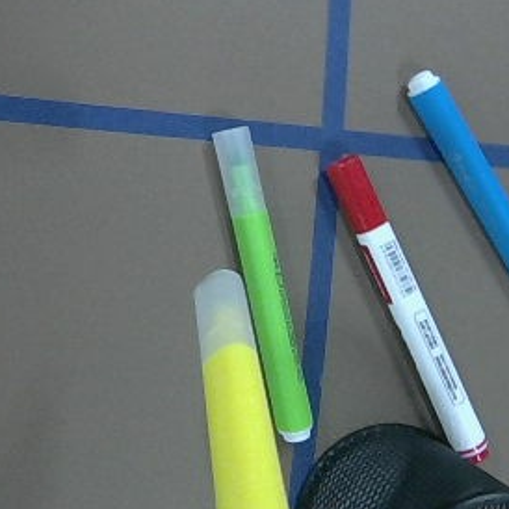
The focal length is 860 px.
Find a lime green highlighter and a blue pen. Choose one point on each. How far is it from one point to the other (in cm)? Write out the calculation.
Lime green highlighter: at (236, 151), depth ~ 35.1 cm
Blue pen: at (433, 104), depth ~ 36.5 cm
Gap in the image plane ~ 8.6 cm
Depth gap = 36.5 - 35.1 = 1.4 cm
Straight-line distance = sqrt(gap in the image plane**2 + depth gap**2) = sqrt(8.6**2 + 1.4**2) = 8.7 cm
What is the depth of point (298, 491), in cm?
37.3
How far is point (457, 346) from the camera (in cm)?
38.6
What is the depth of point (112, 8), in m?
0.349
